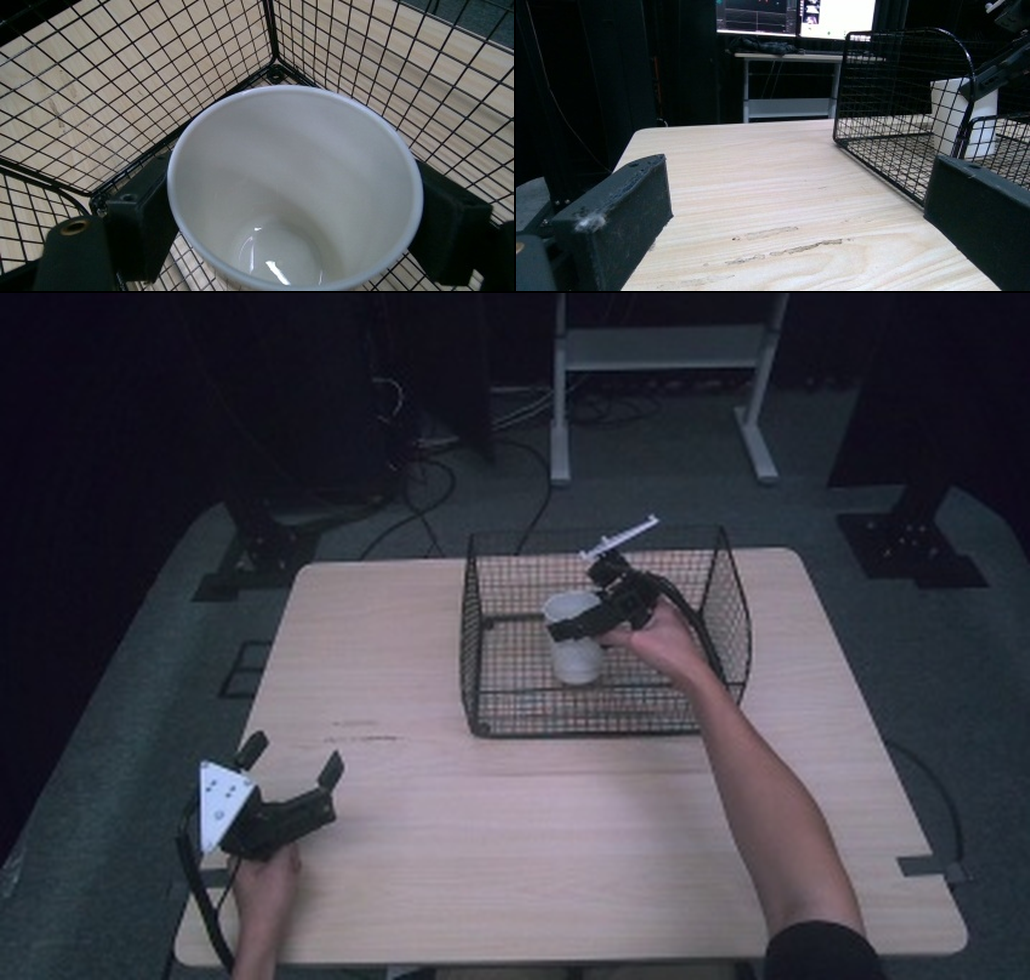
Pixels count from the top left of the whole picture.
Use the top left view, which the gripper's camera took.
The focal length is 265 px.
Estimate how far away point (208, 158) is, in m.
0.087
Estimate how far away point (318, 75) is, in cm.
23.1
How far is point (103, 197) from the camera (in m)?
0.211
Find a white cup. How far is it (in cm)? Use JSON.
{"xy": [295, 185], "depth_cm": 11.1}
